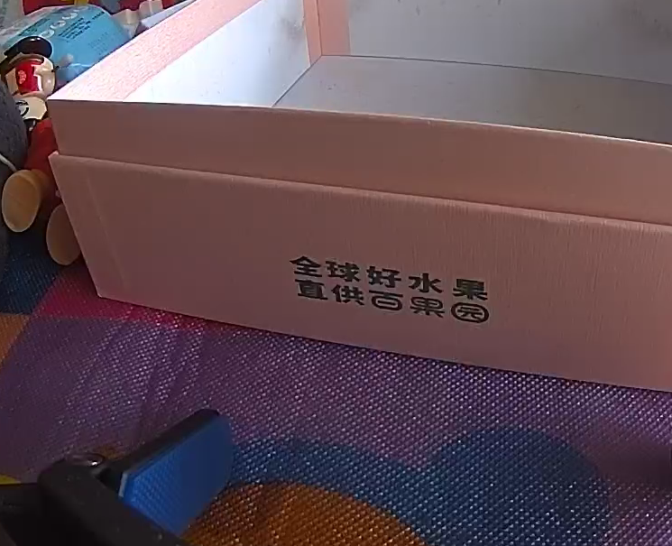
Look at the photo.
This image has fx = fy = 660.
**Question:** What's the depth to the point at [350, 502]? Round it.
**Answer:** 0.14 m

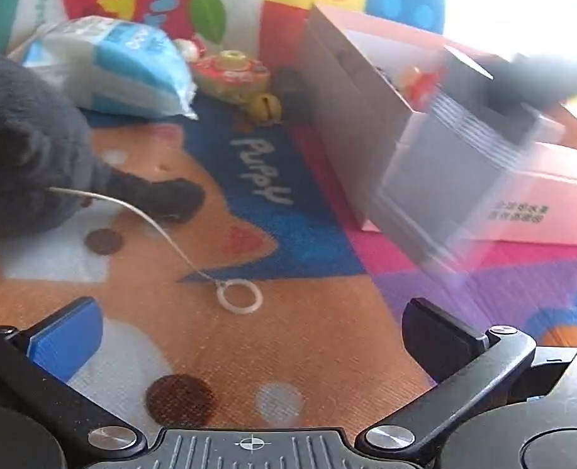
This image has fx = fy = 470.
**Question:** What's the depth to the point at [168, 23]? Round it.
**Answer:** 0.33 m

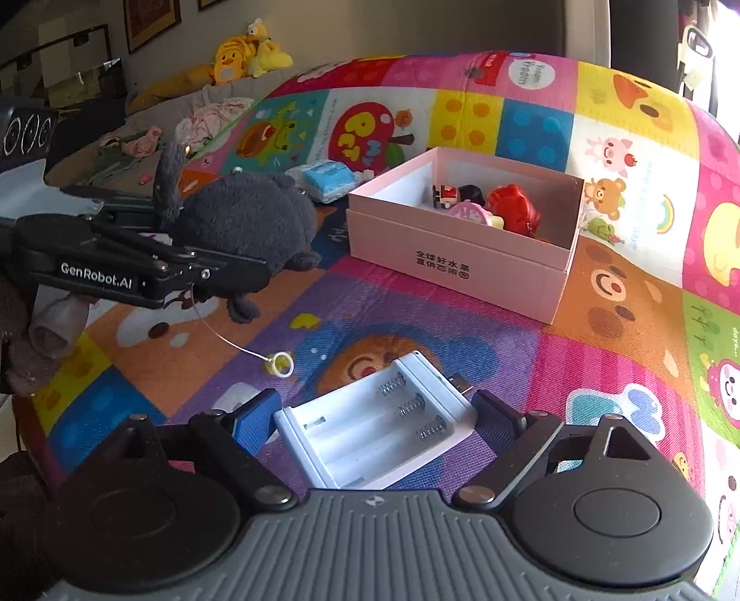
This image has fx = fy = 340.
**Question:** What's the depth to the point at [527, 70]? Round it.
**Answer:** 0.38 m

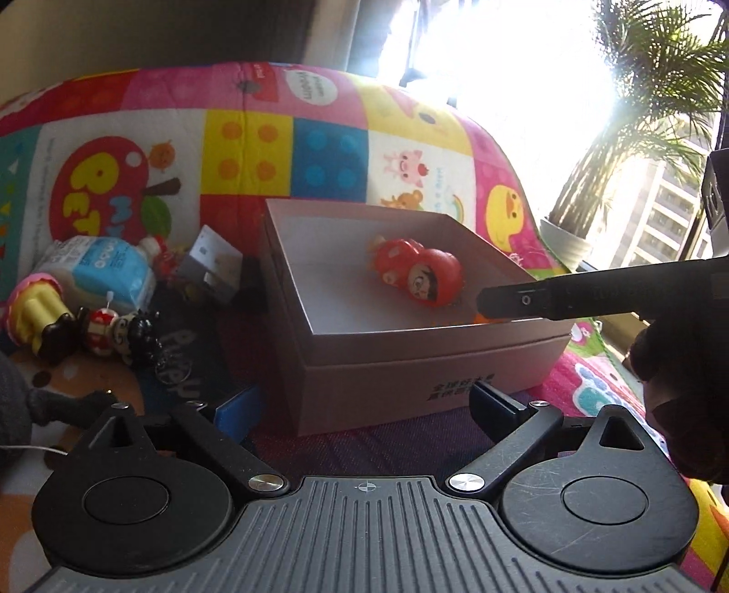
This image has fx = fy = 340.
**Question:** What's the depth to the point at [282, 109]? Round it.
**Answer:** 0.33 m

